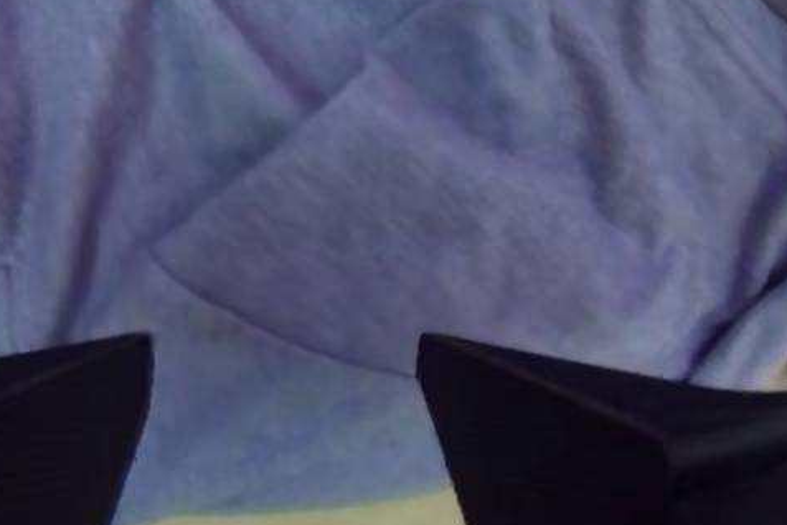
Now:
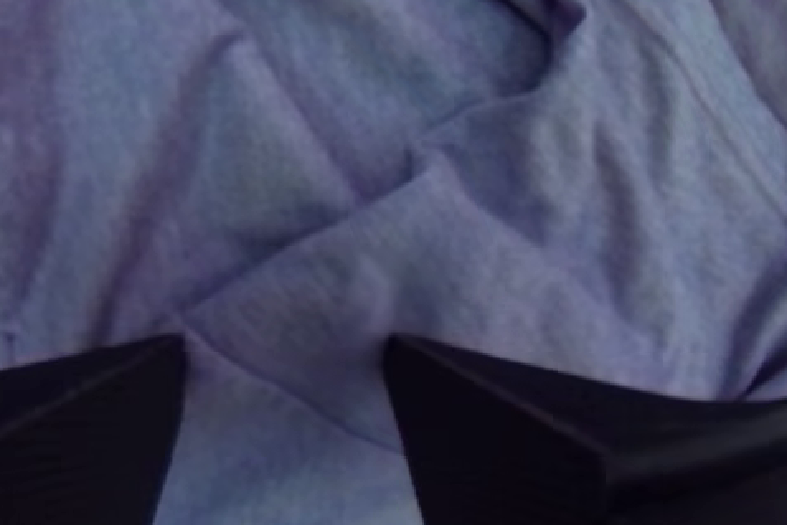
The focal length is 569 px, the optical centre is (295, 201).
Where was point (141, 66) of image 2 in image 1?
[88, 10]
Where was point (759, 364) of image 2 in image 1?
[769, 267]
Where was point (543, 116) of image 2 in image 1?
[487, 10]
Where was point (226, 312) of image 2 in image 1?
[196, 226]
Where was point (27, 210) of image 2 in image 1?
[5, 150]
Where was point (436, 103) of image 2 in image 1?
[383, 9]
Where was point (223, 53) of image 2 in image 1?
out of view
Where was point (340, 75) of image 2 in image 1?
out of view
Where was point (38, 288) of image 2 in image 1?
[27, 219]
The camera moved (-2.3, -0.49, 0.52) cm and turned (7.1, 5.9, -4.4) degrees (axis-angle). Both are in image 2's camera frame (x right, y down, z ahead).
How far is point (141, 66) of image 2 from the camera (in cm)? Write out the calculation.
Same point in image 1: (88, 10)
Lens distortion: too large to triangulate
Estimated depth ≈ 10.5 cm
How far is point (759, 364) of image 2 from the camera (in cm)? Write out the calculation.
Same point in image 1: (769, 267)
Lens distortion: too large to triangulate
Estimated depth ≈ 13.7 cm
